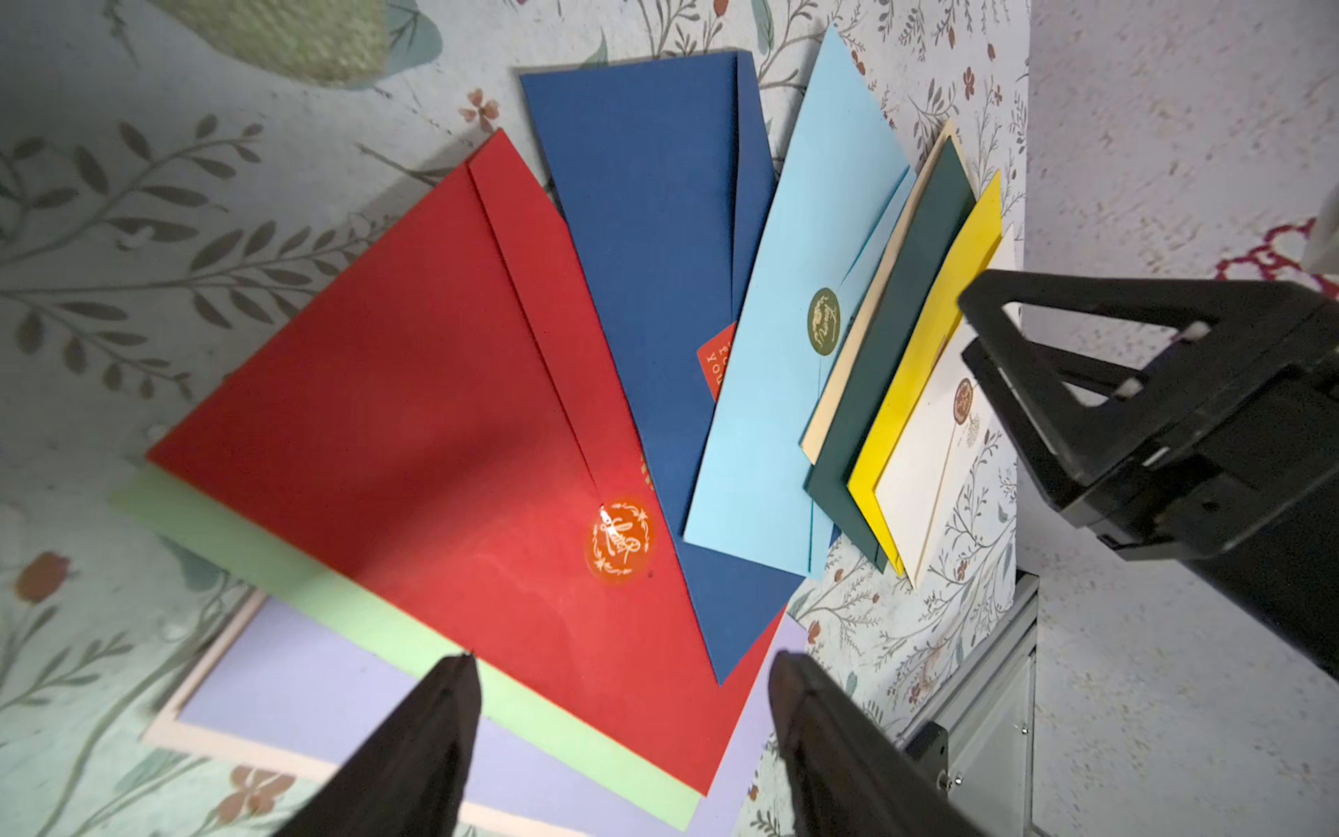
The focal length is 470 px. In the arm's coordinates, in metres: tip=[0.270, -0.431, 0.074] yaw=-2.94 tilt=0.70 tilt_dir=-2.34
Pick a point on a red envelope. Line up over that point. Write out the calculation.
Red envelope: pixel (420, 434)
Going straight down, the gripper lands at: (527, 573)
Offset right in the picture ≈ -0.028 m
Offset up in the picture ≈ 0.043 m
Picture right, in the arm's axes = (cos(yaw), sin(yaw)) = (cos(-2.94), sin(-2.94)) = (-0.980, -0.200)
Picture up, in the arm's axes = (-sin(yaw), cos(yaw)) = (0.200, -0.980)
Move = offset right × picture right + offset up × picture up = -0.028 × (-0.980, -0.200) + 0.043 × (0.200, -0.980) = (0.036, -0.037) m
Target = tip + move = (0.270, -0.431) + (0.036, -0.037) = (0.306, -0.468) m
Distance to move = √(0.036² + (-0.037)²) = 0.052 m
Lined up already (within 0.02 m)? 0.052 ≥ 0.02, so no
